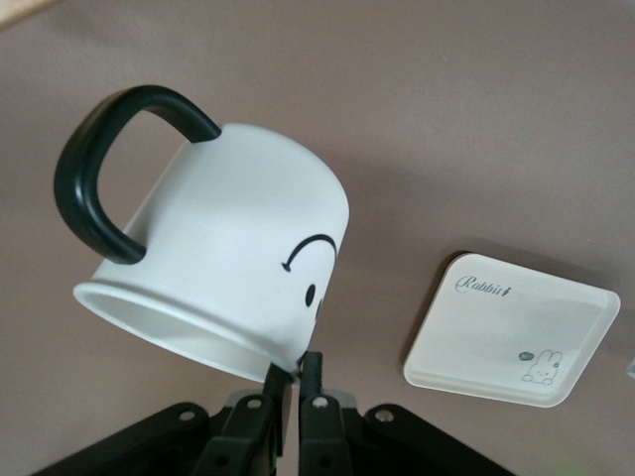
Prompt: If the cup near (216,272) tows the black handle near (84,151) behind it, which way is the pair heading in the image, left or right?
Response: right

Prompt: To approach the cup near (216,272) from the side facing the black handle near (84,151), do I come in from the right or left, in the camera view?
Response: left

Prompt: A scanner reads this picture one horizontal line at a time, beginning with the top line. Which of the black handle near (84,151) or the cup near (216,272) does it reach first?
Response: the black handle

